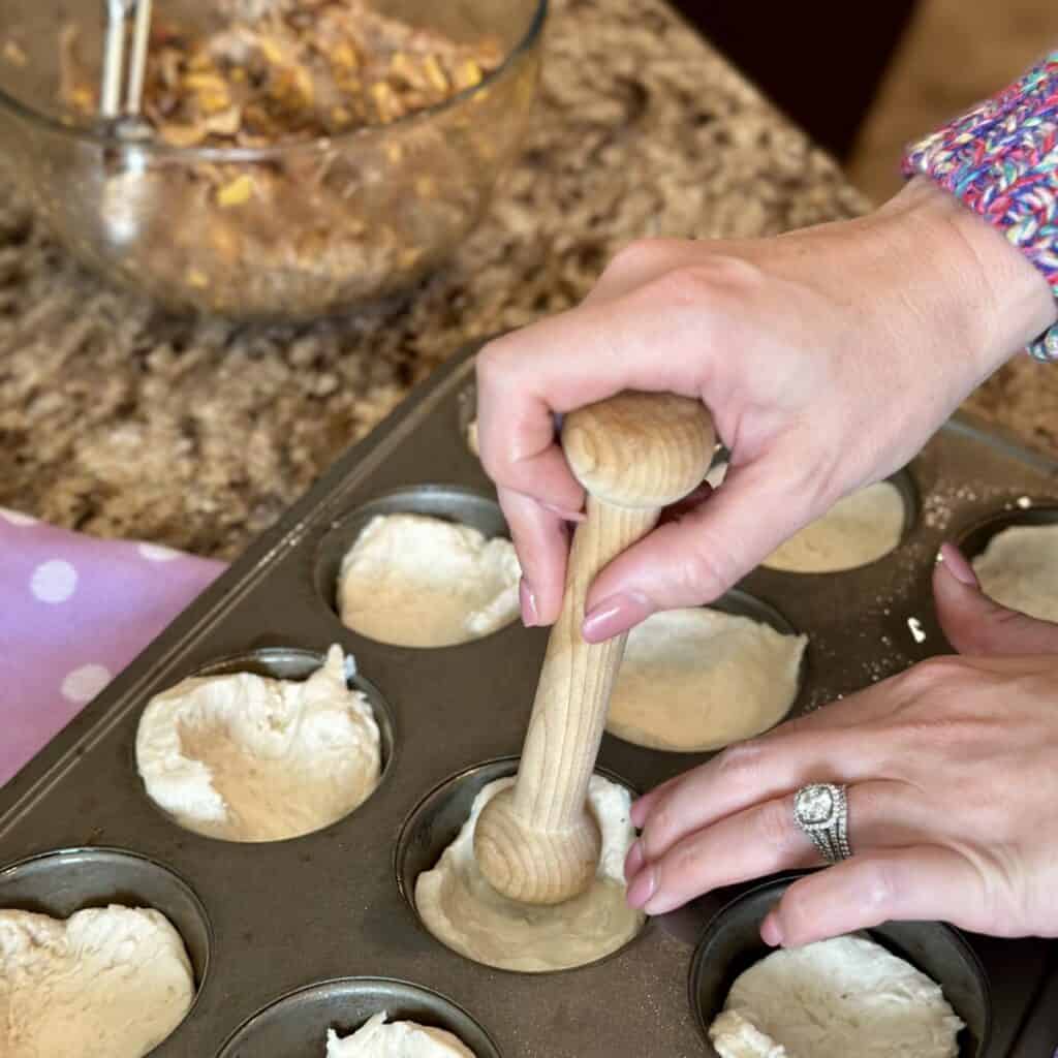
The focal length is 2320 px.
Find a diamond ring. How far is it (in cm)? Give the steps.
Position in the image: (825, 819)
Opposite edges: (812, 783), (839, 863)
Apparent size = √((839 - 812)² + (863 - 783)²) = 84 px
Real size ≈ 2.1 cm
Depth = focal length · real size / apparent size = 2320 · 2.1 / 84 = 58.0 cm
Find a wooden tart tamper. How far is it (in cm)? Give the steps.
Position in the image: (580, 672)
Opposite edges: (521, 900), (652, 397)
Apparent size = √((652 - 521)² + (900 - 397)²) = 520 px
Real size ≈ 13.5 cm
Depth = focal length · real size / apparent size = 2320 · 13.5 / 520 = 60.2 cm
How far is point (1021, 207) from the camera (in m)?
0.621
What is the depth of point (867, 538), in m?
0.771
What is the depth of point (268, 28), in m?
0.848
